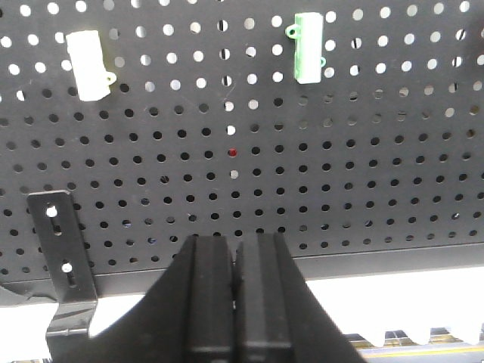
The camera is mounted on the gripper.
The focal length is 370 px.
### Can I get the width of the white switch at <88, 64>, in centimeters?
1.8 cm

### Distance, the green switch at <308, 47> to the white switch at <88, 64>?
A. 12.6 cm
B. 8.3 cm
A. 12.6 cm

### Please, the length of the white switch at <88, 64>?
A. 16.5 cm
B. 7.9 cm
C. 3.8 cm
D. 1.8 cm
C. 3.8 cm

